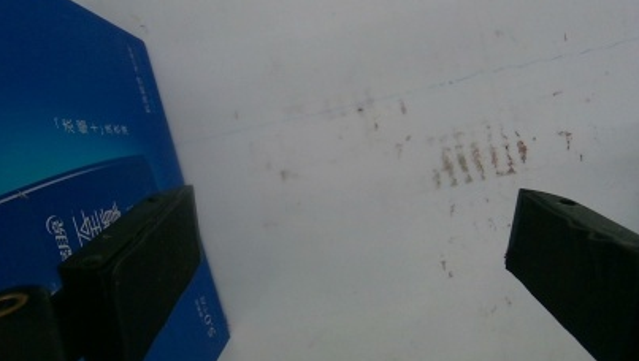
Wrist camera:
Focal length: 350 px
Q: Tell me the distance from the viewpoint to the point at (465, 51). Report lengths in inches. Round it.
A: 10
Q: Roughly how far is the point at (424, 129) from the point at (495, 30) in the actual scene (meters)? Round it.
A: 0.09
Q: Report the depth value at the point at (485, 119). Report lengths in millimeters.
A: 256
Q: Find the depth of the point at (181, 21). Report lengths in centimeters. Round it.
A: 26
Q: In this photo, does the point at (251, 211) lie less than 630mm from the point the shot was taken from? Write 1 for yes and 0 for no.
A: 1
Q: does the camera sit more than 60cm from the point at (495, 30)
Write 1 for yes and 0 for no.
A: 0
